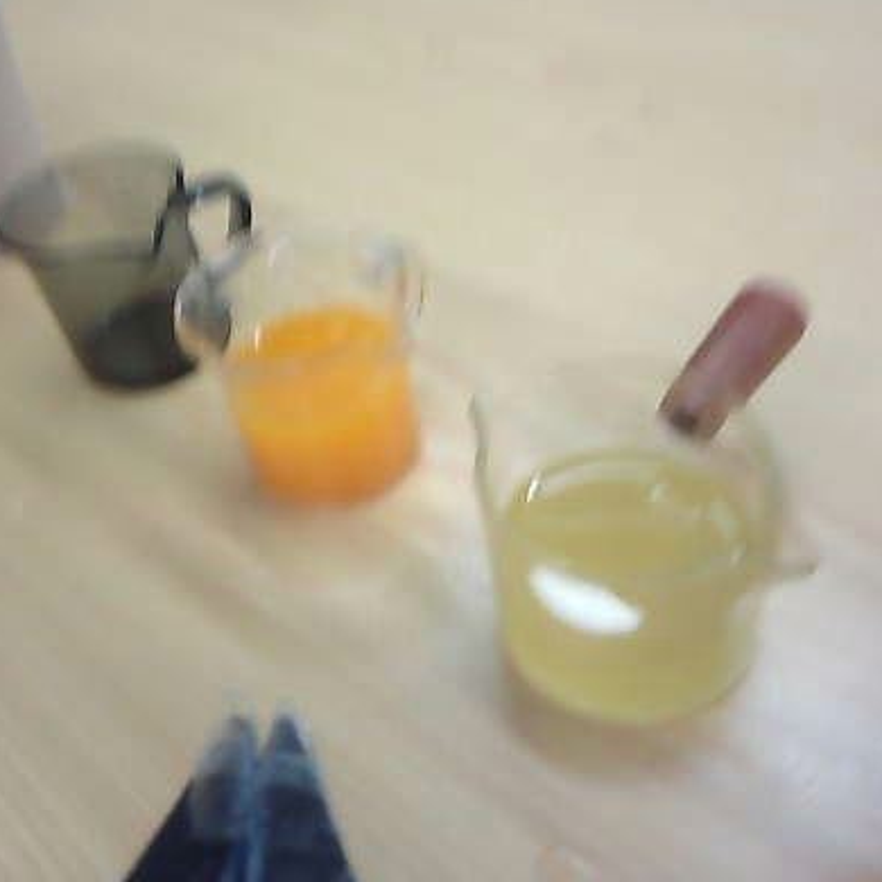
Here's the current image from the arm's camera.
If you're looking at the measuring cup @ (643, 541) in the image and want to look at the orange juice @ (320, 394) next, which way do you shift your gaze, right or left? Left.
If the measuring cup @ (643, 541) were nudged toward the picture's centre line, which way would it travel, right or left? Left.
